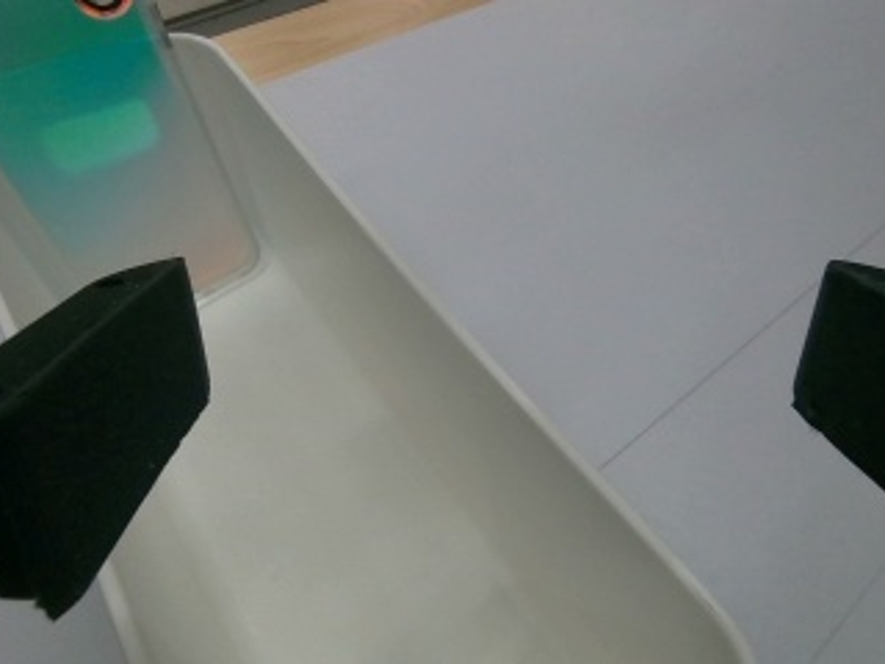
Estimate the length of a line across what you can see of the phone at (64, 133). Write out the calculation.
Actual size ≈ 7.0 cm
Edge pixels: (3, 171), (176, 67)
Size in pixels = √((176 − 3)² + (171 − 67)²) = 202 px
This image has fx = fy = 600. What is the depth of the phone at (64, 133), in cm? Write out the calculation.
Depth = focal length × actual size / size in pixels = 600 × 7.0 / 202 = 20.8 cm
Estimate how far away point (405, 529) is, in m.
0.21
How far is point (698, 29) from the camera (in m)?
0.44
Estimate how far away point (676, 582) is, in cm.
12.3
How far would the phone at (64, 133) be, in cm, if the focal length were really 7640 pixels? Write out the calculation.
Depth = focal length × actual size / size in pixels = 7640 × 7.0 / 202 = 264.8 cm
